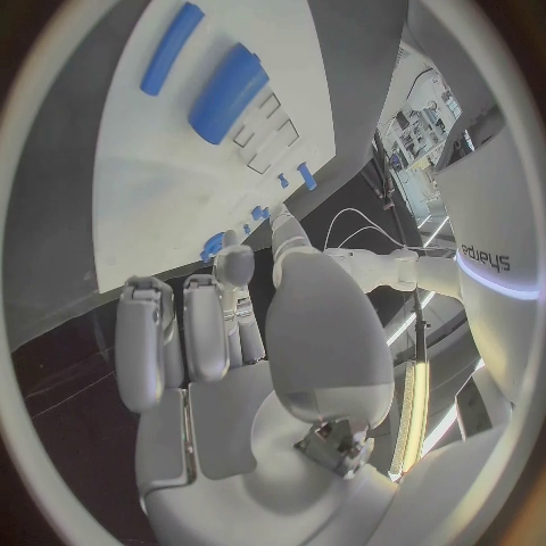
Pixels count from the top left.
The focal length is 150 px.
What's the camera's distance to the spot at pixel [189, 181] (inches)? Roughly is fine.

around 6 inches

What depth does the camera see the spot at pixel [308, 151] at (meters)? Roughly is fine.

around 0.25 meters

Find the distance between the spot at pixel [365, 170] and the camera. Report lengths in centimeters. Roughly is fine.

around 63 centimeters

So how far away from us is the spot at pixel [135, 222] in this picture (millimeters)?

around 138 millimeters

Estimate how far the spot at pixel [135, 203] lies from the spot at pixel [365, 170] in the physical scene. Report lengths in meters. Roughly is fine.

around 0.90 meters

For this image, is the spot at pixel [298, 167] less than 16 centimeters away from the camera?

no

